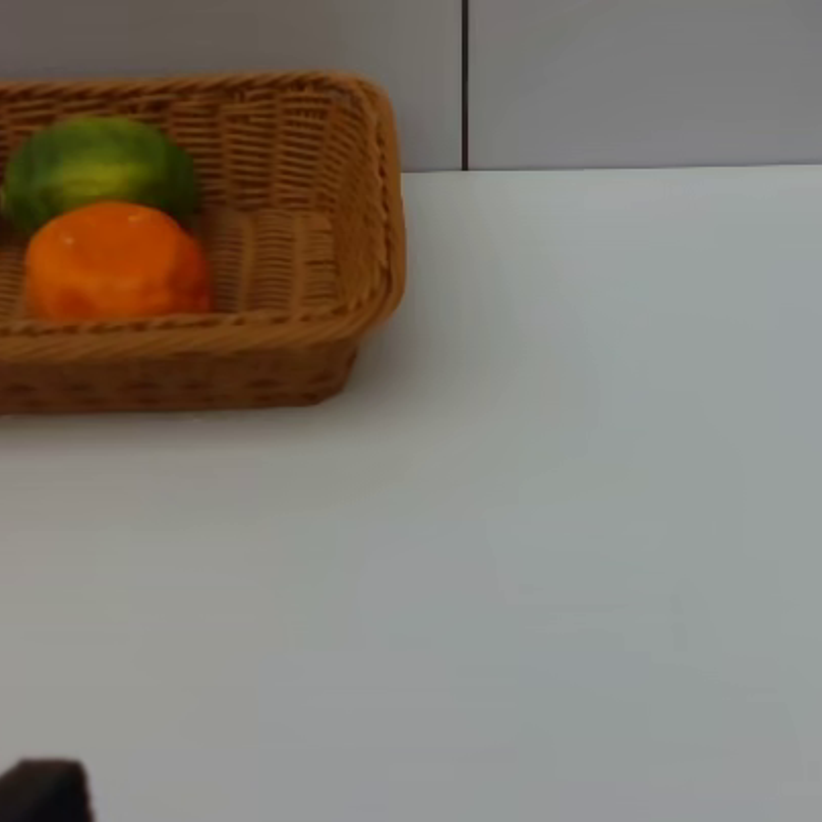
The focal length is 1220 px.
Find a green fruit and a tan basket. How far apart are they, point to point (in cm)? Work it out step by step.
Green fruit: at (82, 161), depth ≈ 54.3 cm
Tan basket: at (300, 228), depth ≈ 61.7 cm
Gap in the image plane ≈ 8.3 cm
Depth gap = 61.7 - 54.3 = 7.4 cm
Total distance = √(gap in the image plane² + depth gap²) = √(8.3² + 7.4²) = 11.1 cm
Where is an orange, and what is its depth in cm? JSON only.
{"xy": [114, 259], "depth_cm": 50.3}
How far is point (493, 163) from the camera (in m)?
0.679
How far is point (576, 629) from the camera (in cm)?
46.2
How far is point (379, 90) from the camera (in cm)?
60.0
